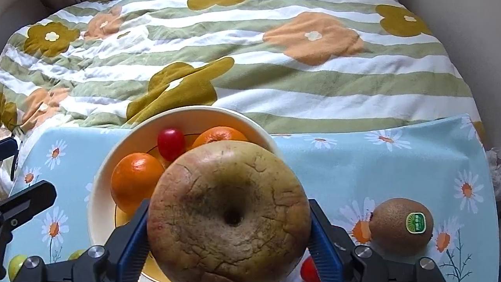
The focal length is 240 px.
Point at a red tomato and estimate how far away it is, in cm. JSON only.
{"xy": [171, 141], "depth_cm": 24.6}
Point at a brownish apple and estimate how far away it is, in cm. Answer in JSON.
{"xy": [230, 223], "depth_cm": 8.8}
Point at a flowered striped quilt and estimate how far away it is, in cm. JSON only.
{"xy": [295, 52], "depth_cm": 57.5}
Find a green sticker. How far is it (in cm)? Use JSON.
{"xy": [416, 221], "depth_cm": 14.4}
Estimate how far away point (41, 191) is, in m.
0.115
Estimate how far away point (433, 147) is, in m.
0.209
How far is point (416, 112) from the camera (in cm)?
40.7
